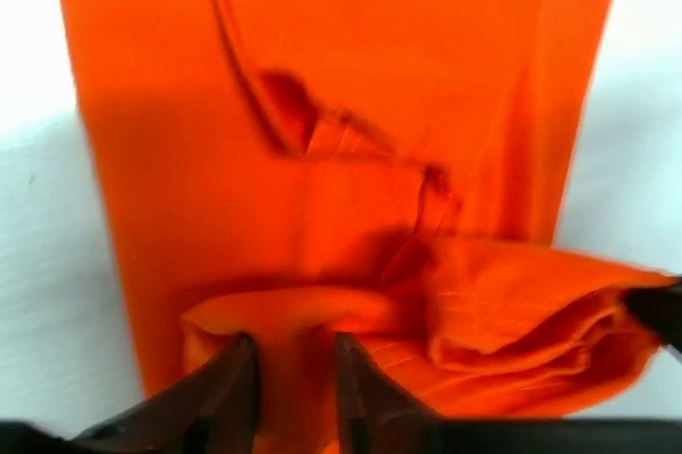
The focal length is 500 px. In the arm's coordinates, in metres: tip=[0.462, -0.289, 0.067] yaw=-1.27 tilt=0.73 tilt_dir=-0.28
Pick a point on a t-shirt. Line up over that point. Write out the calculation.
T-shirt: pixel (337, 90)
Going straight down, the gripper lands at: (296, 342)
Gap right in the image ≈ 0.033 m
Gap up in the image ≈ 0.075 m
Image right, in the arm's axes = (cos(yaw), sin(yaw)) = (cos(-1.27), sin(-1.27)) = (0.296, -0.955)
Image up, in the arm's axes = (-sin(yaw), cos(yaw)) = (0.955, 0.296)
Move = gap right × image right + gap up × image up = 0.033 × (0.296, -0.955) + 0.075 × (0.955, 0.296) = (0.081, -0.009) m
Goal = tip + move = (0.462, -0.289) + (0.081, -0.009) = (0.543, -0.298) m
Distance to move = √(0.081² + (-0.009)²) = 0.081 m
Already lined up (within 0.02 m)? 0.081 ≥ 0.02, so no
